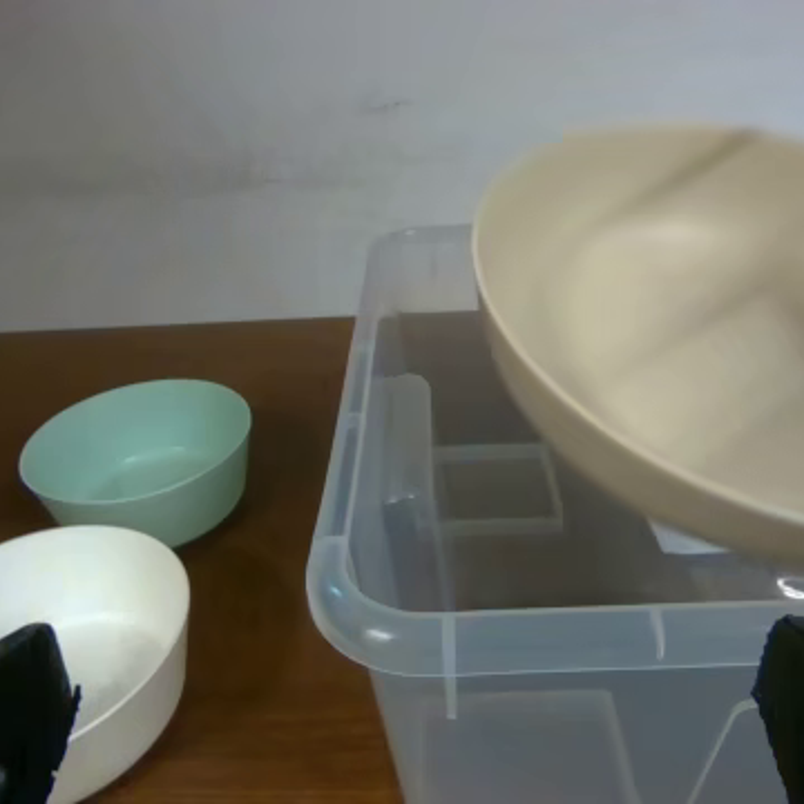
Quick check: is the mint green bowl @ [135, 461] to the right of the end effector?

Nope

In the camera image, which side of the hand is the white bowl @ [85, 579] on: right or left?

Left

